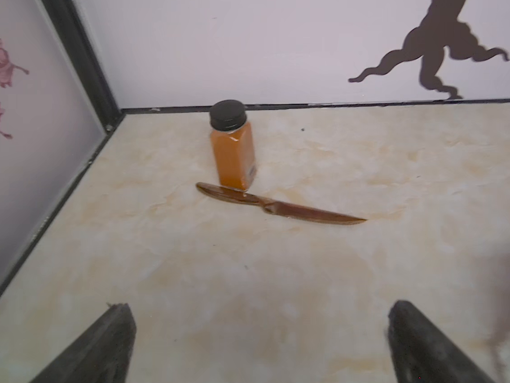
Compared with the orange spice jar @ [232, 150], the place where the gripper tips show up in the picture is lower.
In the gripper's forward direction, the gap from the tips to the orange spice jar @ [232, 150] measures 25.5 cm.
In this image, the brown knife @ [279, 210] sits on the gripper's right.
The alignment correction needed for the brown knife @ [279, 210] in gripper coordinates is 3.1 cm to the right and 13.8 cm down.
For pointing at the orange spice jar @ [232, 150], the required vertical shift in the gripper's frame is down.
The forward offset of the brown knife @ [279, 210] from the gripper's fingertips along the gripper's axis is 23.5 cm.
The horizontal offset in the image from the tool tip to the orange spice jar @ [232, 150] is 2.5 cm to the left.
